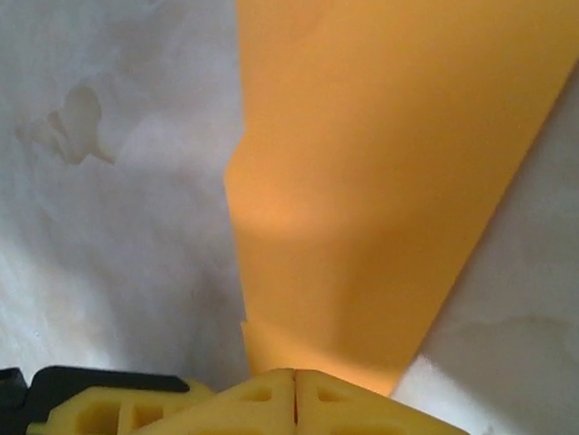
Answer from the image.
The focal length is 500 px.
Pixel (361, 180) or pixel (129, 30): which one is nearer the camera?
Pixel (361, 180)

So is pixel (62, 421) further from the camera than 1.9 inches, would you say?
Yep

Depth estimate for pixel (495, 115), please.
3 inches

camera to pixel (509, 62) longer than camera to pixel (229, 83)?
Nope

Camera-to-pixel (342, 15) range?
4 inches

I'd like to know the distance between pixel (509, 62) and pixel (62, 421).
5 inches

